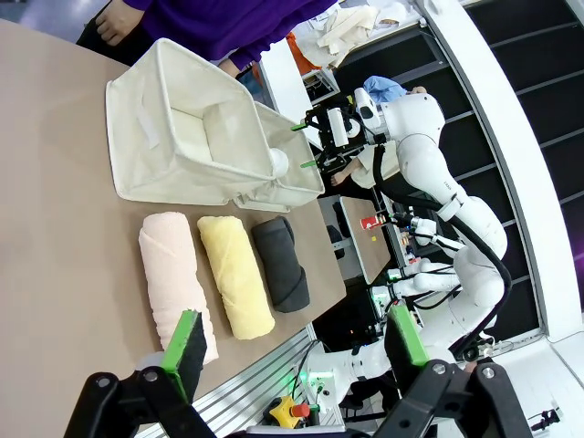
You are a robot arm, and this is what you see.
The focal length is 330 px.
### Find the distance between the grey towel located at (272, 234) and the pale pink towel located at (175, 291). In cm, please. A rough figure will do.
33 cm

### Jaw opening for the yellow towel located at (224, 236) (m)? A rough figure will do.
0.07 m

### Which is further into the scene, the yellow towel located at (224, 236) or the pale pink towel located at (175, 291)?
the yellow towel

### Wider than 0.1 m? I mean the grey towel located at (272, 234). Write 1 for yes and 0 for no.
0

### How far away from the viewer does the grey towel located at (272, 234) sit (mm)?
709 mm

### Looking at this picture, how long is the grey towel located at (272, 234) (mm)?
202 mm

